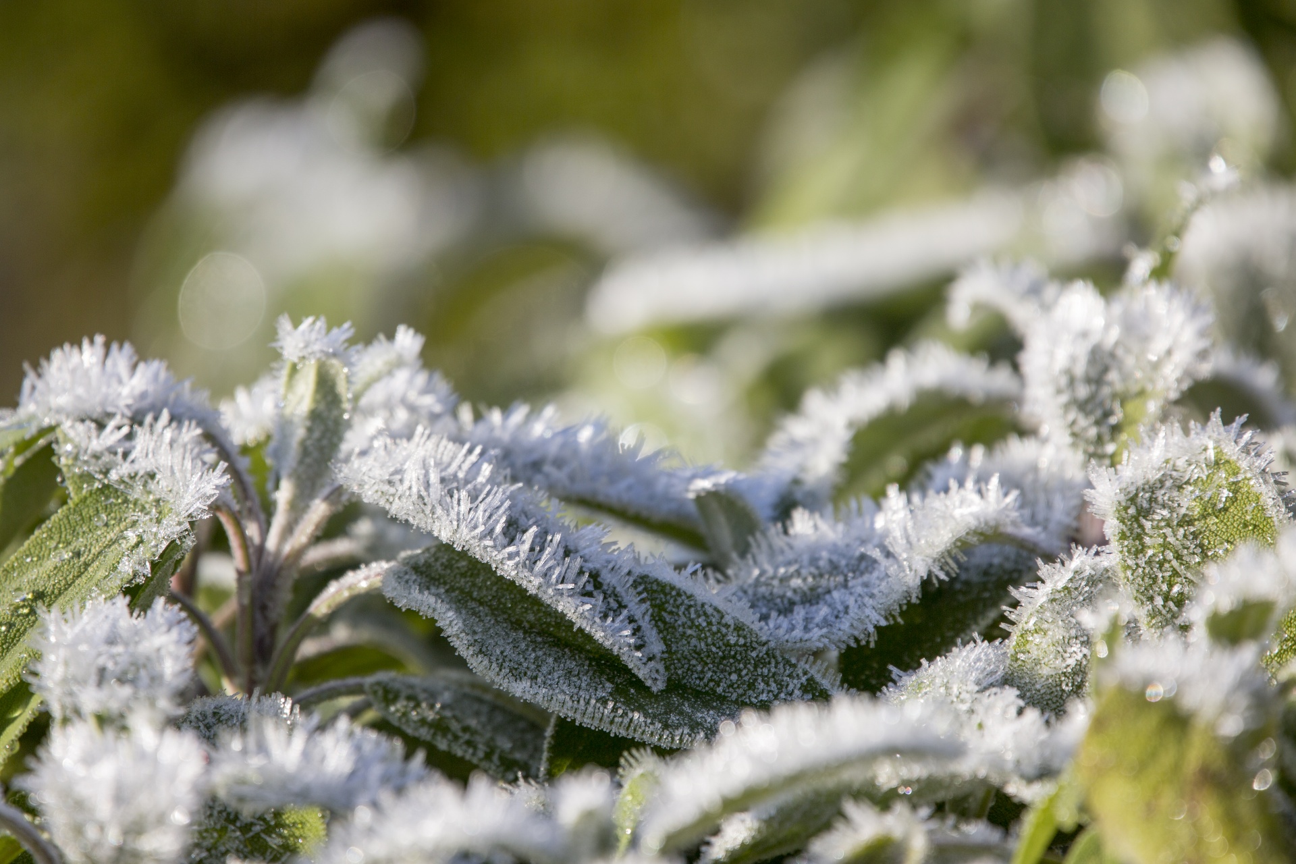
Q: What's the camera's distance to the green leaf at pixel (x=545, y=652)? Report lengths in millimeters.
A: 172 millimeters
